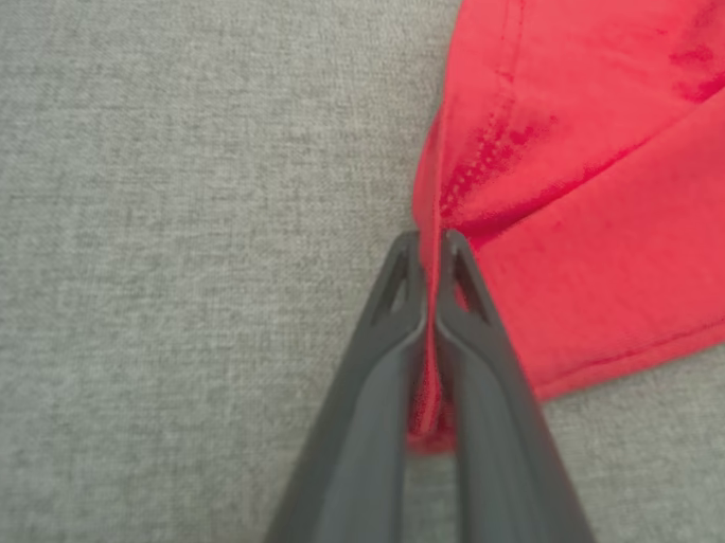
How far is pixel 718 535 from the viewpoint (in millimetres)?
93

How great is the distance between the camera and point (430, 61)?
13.8 centimetres

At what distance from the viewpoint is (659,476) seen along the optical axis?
96 millimetres

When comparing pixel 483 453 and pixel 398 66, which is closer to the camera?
pixel 483 453

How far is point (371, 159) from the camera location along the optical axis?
0.394ft

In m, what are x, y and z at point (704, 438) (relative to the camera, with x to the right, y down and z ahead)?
(0.068, 0.034, 0.100)

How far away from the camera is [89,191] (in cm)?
11.0

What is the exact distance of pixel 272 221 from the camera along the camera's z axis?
0.111 m

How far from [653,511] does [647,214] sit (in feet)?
0.219

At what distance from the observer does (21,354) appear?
0.096 metres

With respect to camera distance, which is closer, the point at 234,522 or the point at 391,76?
the point at 234,522

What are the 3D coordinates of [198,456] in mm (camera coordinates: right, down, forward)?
(-27, 31, 91)

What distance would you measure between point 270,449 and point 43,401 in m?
0.039

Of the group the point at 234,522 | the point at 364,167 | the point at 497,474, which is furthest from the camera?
the point at 364,167

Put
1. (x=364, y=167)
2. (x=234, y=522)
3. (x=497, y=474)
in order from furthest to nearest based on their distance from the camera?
1. (x=364, y=167)
2. (x=234, y=522)
3. (x=497, y=474)

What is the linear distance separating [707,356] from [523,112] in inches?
2.78

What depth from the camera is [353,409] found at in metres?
0.069

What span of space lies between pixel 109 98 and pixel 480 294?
97 millimetres

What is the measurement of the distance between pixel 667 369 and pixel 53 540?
11.4 centimetres

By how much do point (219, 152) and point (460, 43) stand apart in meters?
0.071

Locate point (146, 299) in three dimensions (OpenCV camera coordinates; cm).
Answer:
(-4.0, 0.5, 10.2)

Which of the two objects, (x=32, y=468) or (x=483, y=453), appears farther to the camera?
(x=32, y=468)

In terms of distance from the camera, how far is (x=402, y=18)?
0.146 m
